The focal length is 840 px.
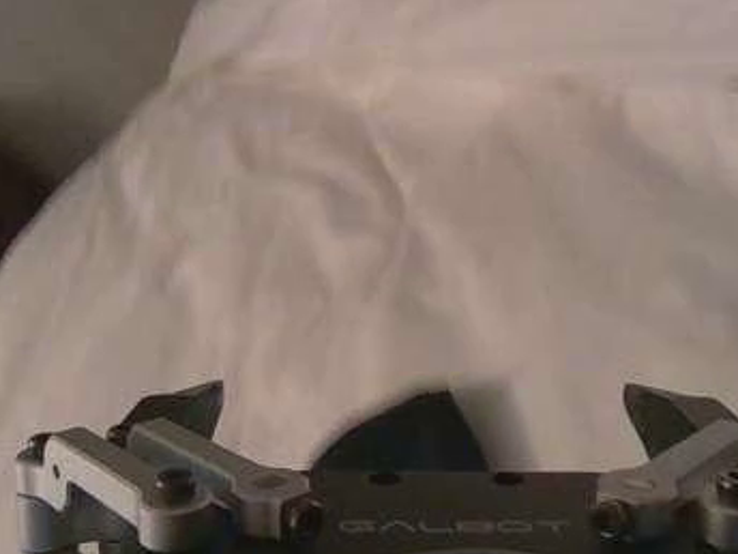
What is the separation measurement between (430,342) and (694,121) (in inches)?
6.88

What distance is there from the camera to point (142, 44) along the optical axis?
3.342m

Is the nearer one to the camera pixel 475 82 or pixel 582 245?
pixel 582 245

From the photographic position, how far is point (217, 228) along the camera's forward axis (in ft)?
2.539

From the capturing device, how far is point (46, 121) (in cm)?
327.8

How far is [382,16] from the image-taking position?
0.666 metres

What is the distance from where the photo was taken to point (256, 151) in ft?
2.728

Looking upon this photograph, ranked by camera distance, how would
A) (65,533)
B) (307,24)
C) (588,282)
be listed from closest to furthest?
1. (65,533)
2. (588,282)
3. (307,24)

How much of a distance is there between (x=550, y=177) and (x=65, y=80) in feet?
10.420

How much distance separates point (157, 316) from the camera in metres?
0.753

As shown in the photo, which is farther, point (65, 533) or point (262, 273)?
point (262, 273)

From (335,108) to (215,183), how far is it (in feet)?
0.468

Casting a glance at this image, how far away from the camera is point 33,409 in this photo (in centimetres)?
83.2

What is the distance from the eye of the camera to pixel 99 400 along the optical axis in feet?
2.349

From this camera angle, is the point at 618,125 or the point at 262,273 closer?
the point at 618,125

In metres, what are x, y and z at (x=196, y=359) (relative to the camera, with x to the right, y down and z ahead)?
(-0.133, 0.063, 0.658)

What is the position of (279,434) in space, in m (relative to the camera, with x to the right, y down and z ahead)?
(-0.052, 0.092, 0.505)

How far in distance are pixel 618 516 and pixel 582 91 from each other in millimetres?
413

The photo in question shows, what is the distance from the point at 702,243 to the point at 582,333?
0.211ft

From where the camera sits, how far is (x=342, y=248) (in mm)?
595

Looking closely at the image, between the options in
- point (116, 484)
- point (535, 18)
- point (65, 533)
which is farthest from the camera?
point (535, 18)

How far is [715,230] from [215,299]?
1.420 ft

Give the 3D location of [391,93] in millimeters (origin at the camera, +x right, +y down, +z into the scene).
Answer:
(21, -167, 754)
